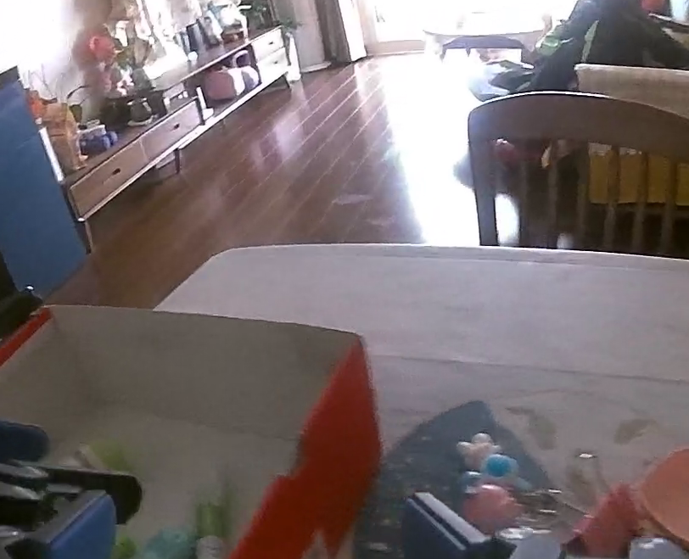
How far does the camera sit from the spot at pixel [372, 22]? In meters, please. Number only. 4.64
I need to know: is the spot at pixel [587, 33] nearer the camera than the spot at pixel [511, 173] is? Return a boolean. True
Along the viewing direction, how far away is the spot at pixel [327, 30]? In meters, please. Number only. 4.59
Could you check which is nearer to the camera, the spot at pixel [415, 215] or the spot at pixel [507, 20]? spot at pixel [415, 215]
